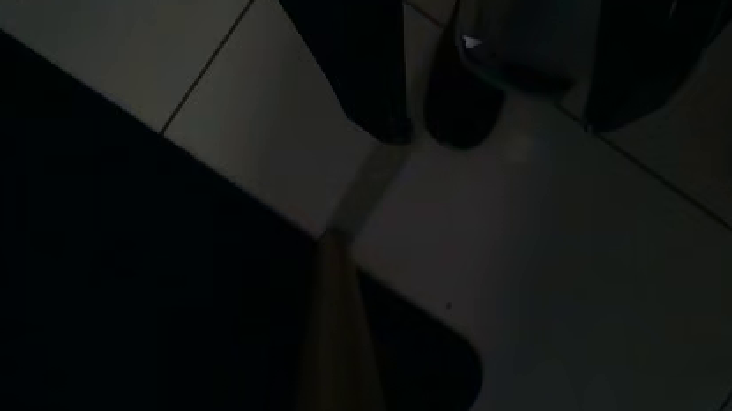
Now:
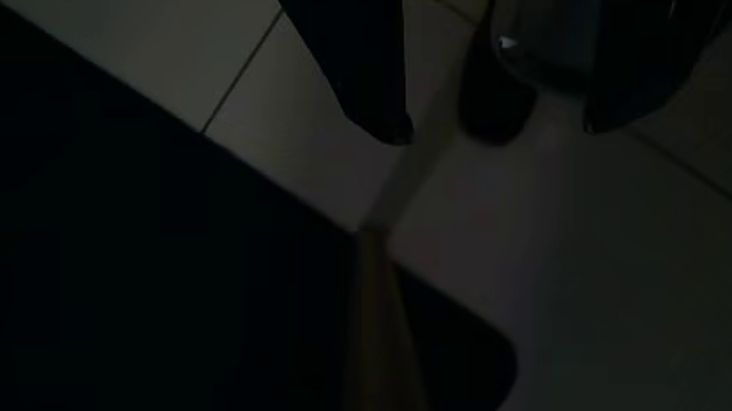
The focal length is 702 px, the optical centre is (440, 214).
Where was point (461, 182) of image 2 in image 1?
[426, 186]
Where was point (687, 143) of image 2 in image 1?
[653, 149]
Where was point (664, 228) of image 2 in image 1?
[630, 234]
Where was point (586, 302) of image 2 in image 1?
[552, 309]
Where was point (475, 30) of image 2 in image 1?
[442, 30]
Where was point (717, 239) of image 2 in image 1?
[683, 245]
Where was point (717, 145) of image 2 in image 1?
[683, 151]
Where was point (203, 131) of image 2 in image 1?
[162, 132]
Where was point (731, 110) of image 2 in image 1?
[697, 116]
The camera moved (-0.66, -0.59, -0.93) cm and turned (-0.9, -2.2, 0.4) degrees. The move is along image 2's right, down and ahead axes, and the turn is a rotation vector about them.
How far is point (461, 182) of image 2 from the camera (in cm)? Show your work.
In image 1: (426, 186)
Lens distortion: small
Without the rotation = (426, 186) rotated by (0.9, 2.2, -0.4) degrees = (453, 175)
Disparity in x = 453 - 461 = -8 px, too small to triangulate
Depth by eye: about 61.5 cm
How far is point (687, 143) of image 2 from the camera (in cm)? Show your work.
In image 1: (653, 149)
Lens distortion: small
Without the rotation = (653, 149) rotated by (0.9, 2.2, -0.4) degrees = (683, 135)
Disparity in y = 135 - 143 = -8 px, too small to triangulate
Depth by eye: about 60.6 cm
